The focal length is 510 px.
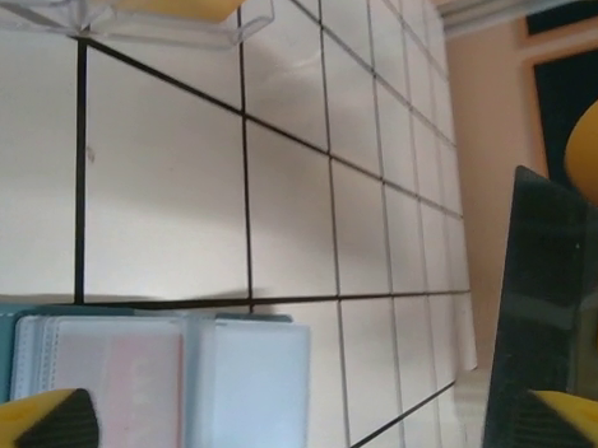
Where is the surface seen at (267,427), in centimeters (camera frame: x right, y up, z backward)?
(-1.4, -9.2, -22.8)

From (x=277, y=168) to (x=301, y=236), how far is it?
4.5 cm

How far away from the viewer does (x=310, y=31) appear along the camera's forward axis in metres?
0.36

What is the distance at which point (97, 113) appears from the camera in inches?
7.46

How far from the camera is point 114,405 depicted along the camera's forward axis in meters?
0.17

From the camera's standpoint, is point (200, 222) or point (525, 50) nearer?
point (200, 222)

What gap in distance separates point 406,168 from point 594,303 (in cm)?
35.9

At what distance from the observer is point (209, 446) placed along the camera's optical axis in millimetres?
199

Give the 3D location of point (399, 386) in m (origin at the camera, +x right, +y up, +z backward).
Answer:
(0.084, -0.135, -0.416)

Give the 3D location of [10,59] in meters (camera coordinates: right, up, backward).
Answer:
(-0.093, 0.053, -0.162)

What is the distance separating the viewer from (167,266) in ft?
0.69

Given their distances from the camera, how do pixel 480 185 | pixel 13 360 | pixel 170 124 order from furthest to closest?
1. pixel 480 185
2. pixel 170 124
3. pixel 13 360

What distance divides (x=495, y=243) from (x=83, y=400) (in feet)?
2.26

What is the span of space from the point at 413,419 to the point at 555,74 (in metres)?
0.54

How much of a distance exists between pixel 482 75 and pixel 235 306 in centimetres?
65.9

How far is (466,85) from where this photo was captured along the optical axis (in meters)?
0.78

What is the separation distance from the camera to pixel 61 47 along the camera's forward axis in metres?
0.18

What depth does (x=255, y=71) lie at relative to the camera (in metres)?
0.29

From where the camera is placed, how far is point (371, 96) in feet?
1.46

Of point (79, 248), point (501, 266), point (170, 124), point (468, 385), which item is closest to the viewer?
point (79, 248)

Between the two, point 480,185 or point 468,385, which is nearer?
point 468,385

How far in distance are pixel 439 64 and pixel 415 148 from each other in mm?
214

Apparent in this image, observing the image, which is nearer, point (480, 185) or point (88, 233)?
point (88, 233)
